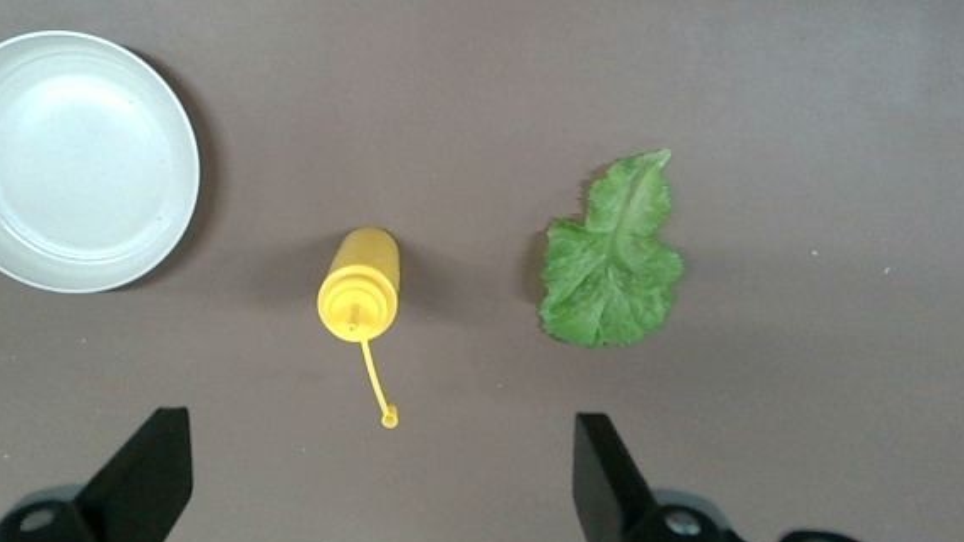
To bring the tool in line with the yellow squeeze bottle, nudge it left.
To line up with the lettuce leaf, the gripper must shift right.
Looking through the camera, the yellow squeeze bottle is about 380 millimeters away.
The approach depth from the fingertips to the lettuce leaf is about 358 millimeters.
